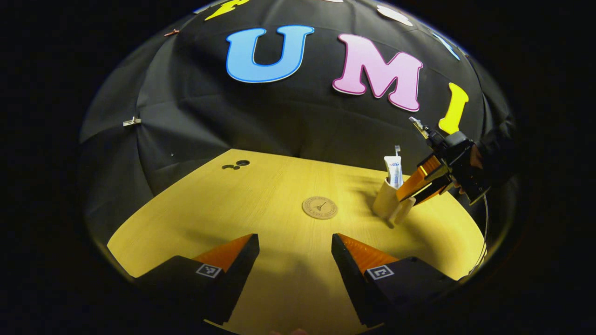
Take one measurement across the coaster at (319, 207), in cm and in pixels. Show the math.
True size ~ 8.8 cm
Endpoints: (301, 205), (337, 210)
Size in the image = sqrt((337 - 301)**2 + (210 - 205)**2) = 36 px
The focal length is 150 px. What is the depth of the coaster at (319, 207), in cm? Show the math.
Depth = focal length * true size / size in the image = 150 * 8.8 / 36 = 36.7 cm
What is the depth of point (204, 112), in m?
0.486
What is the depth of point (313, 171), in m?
0.516
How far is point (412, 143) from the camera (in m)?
0.478
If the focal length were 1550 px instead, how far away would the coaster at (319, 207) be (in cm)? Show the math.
Depth = focal length * true size / size in the image = 1550 * 8.8 / 36 = 378.9 cm
